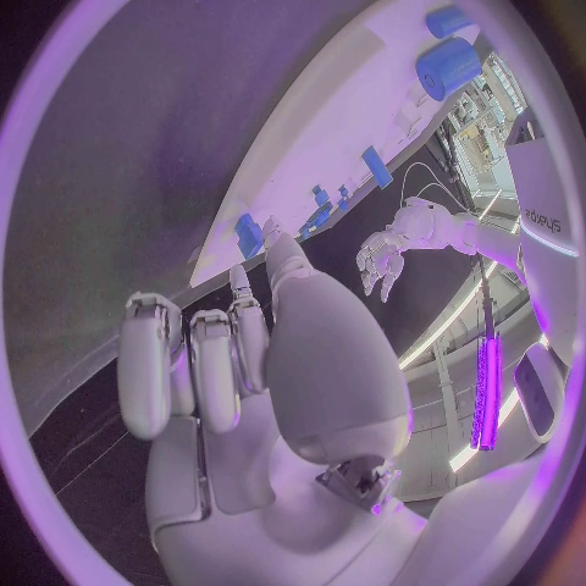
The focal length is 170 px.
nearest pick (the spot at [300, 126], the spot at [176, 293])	the spot at [300, 126]
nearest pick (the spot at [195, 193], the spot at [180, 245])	the spot at [195, 193]
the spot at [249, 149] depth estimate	73 millimeters
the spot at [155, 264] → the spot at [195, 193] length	52 millimeters
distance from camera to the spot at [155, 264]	90 millimeters
